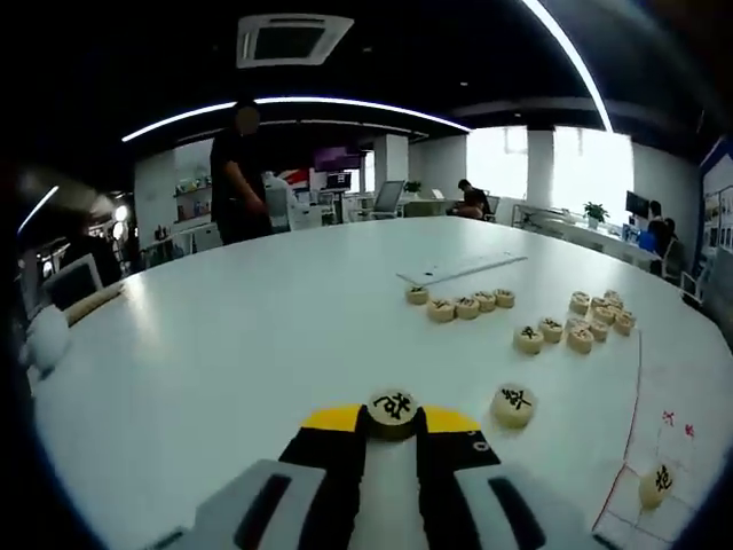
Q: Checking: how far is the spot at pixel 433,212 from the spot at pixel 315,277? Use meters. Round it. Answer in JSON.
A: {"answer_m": 4.27}
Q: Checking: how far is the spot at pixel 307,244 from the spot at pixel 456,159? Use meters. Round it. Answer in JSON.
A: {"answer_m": 5.92}
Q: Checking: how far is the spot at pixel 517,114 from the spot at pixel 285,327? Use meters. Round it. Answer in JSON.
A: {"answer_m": 5.27}
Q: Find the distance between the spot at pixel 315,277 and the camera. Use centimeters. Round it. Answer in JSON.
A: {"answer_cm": 33}
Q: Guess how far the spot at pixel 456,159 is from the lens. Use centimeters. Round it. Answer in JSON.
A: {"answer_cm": 509}
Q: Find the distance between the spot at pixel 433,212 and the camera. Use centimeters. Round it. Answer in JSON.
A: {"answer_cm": 420}
